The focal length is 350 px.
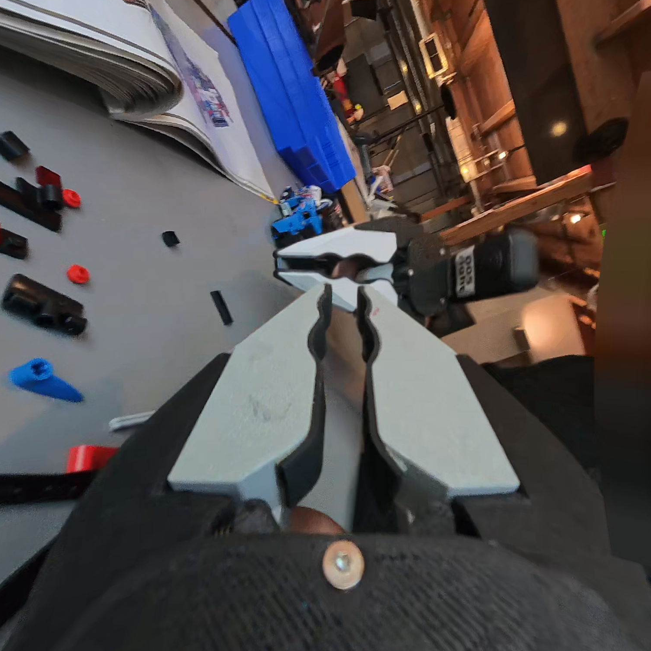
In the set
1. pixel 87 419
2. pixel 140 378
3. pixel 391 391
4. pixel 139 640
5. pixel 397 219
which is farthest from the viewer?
pixel 397 219

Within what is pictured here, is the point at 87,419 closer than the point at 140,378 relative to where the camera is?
Yes

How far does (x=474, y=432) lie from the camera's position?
0.07 m

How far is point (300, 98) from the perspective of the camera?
1.861ft

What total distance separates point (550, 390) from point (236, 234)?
0.37 meters

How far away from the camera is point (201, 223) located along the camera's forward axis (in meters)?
0.27

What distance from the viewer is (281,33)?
0.57 metres

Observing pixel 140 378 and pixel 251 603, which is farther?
pixel 140 378

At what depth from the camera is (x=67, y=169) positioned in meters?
0.17

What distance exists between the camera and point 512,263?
0.748ft

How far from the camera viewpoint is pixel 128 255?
0.18m

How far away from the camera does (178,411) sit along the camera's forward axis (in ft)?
0.27

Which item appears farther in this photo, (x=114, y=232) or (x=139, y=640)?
(x=114, y=232)

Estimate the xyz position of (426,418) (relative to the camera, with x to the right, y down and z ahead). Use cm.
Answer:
(2.3, 2.0, 7.6)

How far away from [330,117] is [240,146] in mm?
436

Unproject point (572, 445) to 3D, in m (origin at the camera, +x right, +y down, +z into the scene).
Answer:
(0.223, 0.107, 0.302)

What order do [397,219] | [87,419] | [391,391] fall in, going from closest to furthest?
[391,391], [87,419], [397,219]

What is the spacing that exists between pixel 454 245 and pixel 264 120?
4055 millimetres

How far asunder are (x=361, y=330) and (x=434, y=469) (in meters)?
0.06

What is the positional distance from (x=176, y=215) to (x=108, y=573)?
224 mm

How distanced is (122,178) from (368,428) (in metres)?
0.21

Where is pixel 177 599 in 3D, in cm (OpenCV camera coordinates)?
(-1.9, 3.6, 4.8)

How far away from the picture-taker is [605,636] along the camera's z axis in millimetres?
42
